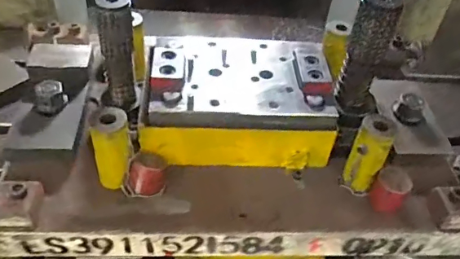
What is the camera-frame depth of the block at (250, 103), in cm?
60.4
